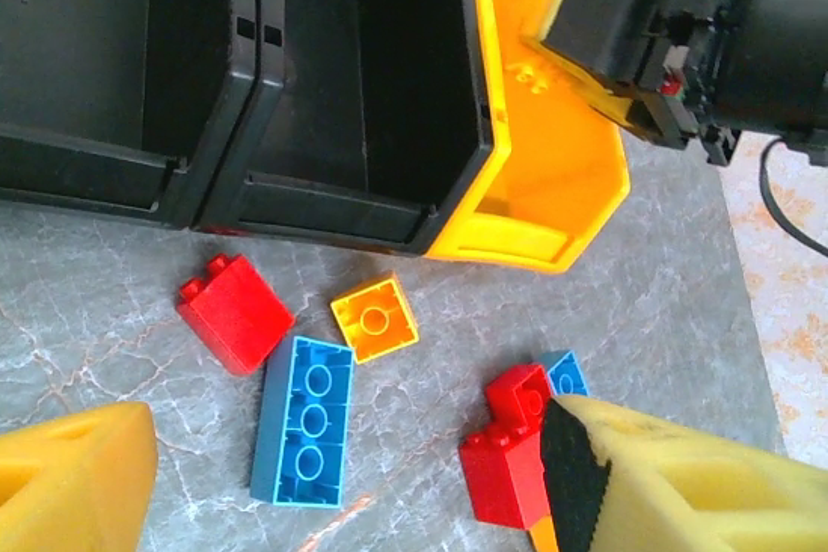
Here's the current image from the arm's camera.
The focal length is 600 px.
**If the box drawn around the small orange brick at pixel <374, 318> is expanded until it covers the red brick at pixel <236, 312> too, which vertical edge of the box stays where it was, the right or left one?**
right

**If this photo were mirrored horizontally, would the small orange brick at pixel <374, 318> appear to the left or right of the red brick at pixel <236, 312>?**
left

